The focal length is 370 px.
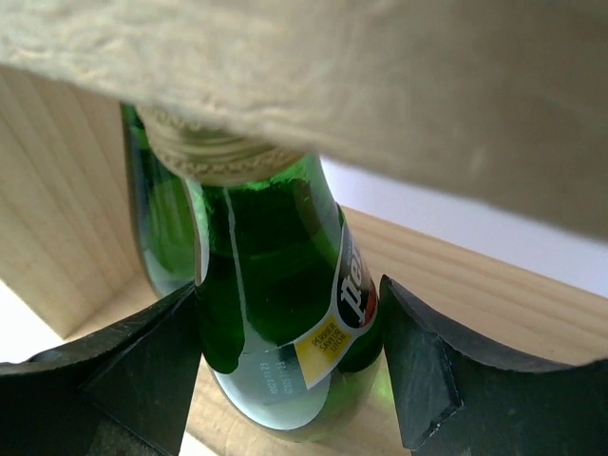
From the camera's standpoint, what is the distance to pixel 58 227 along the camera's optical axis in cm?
20.5

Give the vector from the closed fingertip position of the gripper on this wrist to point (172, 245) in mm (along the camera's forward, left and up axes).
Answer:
(18, 57, 10)

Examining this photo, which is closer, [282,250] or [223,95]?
[223,95]

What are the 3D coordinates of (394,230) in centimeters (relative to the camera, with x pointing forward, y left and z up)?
(27.4, -6.1, -0.3)

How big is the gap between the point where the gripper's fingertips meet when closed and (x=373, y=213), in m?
0.146

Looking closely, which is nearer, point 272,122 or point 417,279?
point 272,122

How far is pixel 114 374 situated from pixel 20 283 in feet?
0.608

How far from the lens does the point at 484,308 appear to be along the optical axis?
228mm

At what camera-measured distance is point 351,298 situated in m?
0.112

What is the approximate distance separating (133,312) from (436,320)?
211 mm

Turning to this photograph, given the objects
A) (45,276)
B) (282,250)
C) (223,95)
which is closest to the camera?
(223,95)

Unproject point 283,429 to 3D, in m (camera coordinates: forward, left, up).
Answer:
(0.136, 0.010, -0.074)

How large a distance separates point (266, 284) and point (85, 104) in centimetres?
16.4

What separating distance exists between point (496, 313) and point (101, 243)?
24.7 centimetres

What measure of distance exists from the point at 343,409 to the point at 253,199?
9.2 cm

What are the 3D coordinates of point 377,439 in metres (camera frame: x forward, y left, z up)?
(0.180, -0.032, -0.103)

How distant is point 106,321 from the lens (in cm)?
23.4

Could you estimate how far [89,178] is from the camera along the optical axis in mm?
211

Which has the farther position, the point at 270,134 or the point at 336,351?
the point at 336,351

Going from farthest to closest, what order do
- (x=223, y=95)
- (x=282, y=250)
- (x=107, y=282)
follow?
1. (x=107, y=282)
2. (x=282, y=250)
3. (x=223, y=95)

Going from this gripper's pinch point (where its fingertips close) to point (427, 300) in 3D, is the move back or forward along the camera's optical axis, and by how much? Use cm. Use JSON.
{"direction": "forward", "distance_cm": 8.4}

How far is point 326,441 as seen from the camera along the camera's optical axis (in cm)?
18.0

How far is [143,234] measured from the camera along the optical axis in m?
0.170

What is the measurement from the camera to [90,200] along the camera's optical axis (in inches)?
8.52

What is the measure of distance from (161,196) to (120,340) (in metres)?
0.091

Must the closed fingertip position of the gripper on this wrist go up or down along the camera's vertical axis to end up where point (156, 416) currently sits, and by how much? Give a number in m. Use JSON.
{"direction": "down", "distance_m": 0.020}

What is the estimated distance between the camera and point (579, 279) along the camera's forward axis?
9.16 inches
